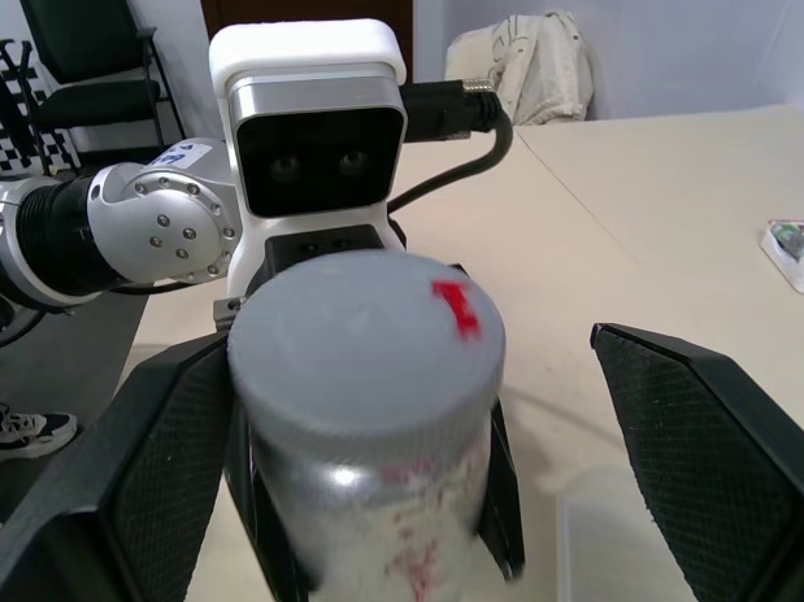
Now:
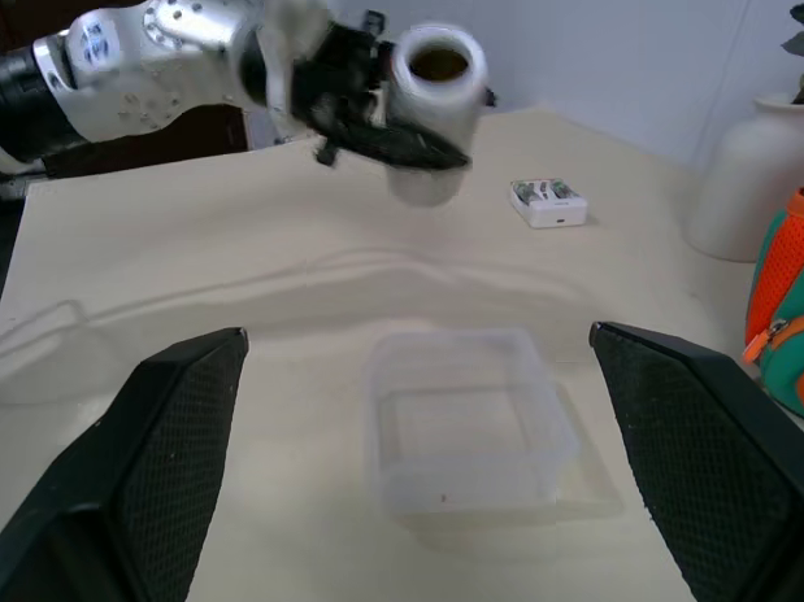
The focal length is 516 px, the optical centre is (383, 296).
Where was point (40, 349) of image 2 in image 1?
hidden
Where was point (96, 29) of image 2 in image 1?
moved
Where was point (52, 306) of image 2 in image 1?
[199, 306]
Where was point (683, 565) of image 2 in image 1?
on the gripper
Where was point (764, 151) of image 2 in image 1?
out of view
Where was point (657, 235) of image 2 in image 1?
out of view
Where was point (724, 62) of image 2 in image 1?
out of view
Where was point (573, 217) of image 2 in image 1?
out of view
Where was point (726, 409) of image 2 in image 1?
on the gripper
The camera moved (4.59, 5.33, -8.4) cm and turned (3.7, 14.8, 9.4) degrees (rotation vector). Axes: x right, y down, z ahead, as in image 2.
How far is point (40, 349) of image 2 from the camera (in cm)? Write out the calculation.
Match in image 1: hidden, so can't triangulate
Estimated depth ≈ 37.9 cm
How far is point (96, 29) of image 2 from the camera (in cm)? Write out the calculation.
Match in image 1: it moved, so can't triangulate
Estimated depth ≈ 27.5 cm
